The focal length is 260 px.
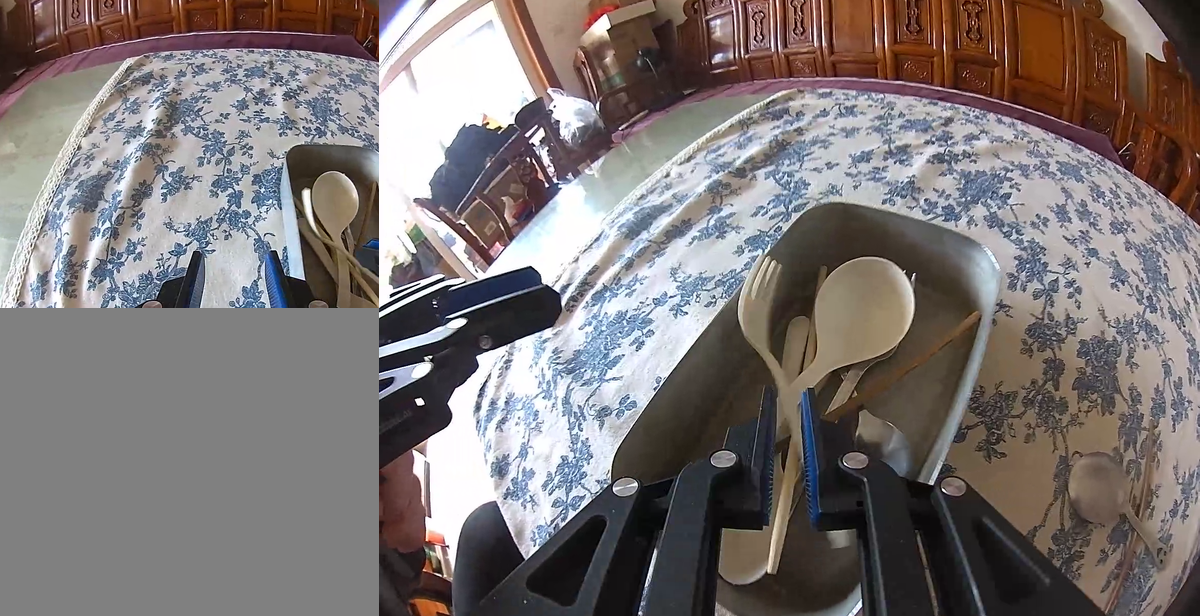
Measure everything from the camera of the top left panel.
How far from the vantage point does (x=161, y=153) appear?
0.35m

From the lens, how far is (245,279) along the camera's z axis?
0.21 m

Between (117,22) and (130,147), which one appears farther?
(117,22)

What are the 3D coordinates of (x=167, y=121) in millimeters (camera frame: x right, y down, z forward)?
(-35, -51, 404)

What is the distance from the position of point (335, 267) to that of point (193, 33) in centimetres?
119.2

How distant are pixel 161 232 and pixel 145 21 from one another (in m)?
1.24

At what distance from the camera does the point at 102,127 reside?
428mm

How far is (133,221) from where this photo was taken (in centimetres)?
27.8

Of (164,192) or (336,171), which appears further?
(164,192)

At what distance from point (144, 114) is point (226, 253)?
0.28 metres

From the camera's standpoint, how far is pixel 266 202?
0.27 m

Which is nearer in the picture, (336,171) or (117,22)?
(336,171)

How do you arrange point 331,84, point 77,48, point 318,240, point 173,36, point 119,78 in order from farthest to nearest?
point 77,48
point 173,36
point 119,78
point 331,84
point 318,240

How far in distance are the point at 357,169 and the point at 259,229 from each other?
0.457 ft

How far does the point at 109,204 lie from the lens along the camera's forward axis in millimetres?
298

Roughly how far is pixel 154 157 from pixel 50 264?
19.3 cm

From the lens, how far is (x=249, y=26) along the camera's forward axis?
1.13 metres

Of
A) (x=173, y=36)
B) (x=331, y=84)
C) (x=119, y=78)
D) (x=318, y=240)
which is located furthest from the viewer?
(x=173, y=36)

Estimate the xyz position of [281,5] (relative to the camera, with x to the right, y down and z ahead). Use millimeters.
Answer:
(402, -744, 1044)

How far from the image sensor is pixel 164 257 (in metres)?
0.24

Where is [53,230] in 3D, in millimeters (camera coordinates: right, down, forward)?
(-178, 88, 285)

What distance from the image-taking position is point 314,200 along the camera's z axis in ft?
0.74

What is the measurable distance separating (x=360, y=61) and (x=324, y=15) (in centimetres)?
67.7
